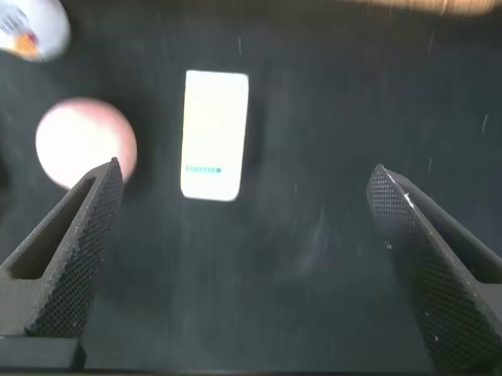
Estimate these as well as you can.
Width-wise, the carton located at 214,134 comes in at 1.6 in.
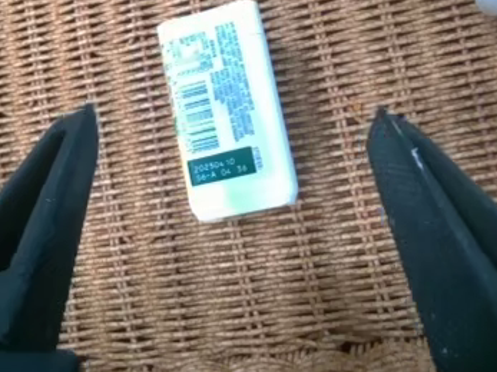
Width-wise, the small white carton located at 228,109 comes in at 1.6 in.
